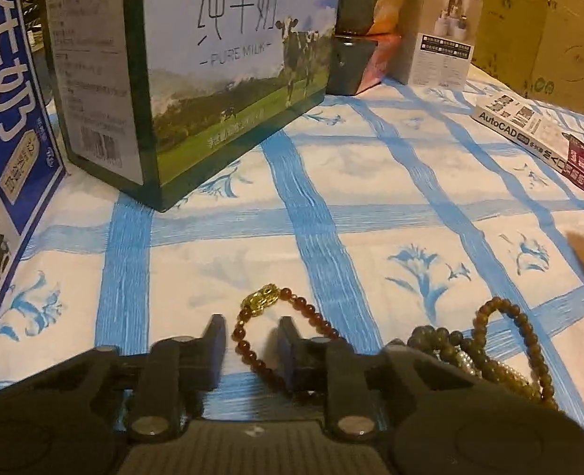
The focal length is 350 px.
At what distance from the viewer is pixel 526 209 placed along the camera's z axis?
0.923ft

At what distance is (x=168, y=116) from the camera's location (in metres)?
0.187

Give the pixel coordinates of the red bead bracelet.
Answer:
(287, 317)

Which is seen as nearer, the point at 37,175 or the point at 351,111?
the point at 37,175

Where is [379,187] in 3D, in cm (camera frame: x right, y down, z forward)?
(6.9, -3.8, 26.8)

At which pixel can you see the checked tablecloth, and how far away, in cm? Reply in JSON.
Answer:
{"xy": [357, 185], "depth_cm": 26.7}

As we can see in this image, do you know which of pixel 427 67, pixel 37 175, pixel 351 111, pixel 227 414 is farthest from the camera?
pixel 427 67

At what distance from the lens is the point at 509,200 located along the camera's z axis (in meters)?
0.286

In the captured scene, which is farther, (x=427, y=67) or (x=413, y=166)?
(x=427, y=67)

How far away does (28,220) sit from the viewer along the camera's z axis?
0.616ft

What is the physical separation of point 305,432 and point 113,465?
0.116ft

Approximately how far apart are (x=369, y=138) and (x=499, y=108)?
0.285m

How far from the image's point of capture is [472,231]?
0.801 ft

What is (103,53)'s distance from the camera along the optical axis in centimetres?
16.0

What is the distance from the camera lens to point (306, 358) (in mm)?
99

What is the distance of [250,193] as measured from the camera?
0.245 metres

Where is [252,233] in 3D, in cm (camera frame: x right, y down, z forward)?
(-2.4, -0.2, 21.5)

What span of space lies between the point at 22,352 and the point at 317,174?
9.23 inches

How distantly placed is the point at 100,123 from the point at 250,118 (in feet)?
0.384
